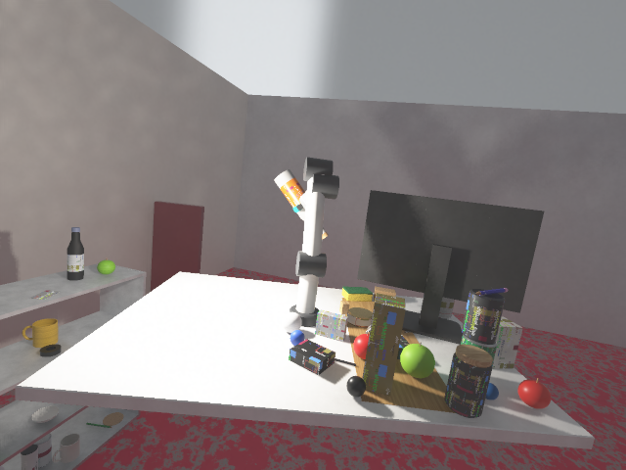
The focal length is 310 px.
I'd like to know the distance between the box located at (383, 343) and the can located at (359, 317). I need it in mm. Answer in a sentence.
From the box located at (383, 343) to the can located at (359, 317) it is 324 millimeters.
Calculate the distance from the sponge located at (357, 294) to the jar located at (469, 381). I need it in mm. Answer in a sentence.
Between the sponge located at (357, 294) and the jar located at (469, 381), the distance is 610 millimeters.
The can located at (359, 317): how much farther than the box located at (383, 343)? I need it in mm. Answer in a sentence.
Depth-wise, the can located at (359, 317) exceeds the box located at (383, 343) by 323 millimeters.
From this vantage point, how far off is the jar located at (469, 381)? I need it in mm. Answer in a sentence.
The jar located at (469, 381) lies at roughly 609 millimeters from the camera.
